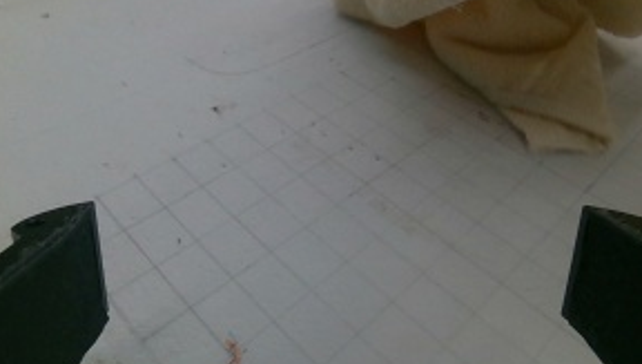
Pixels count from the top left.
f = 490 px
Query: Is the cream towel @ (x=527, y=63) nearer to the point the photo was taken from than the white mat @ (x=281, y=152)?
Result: no
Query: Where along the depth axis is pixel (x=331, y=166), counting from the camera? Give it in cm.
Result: 23.4
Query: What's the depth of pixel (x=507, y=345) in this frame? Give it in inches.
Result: 7.0
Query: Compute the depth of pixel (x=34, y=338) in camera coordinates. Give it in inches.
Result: 2.6
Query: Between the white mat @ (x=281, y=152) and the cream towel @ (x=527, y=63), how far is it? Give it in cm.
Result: 15.1
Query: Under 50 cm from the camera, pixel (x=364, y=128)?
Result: yes
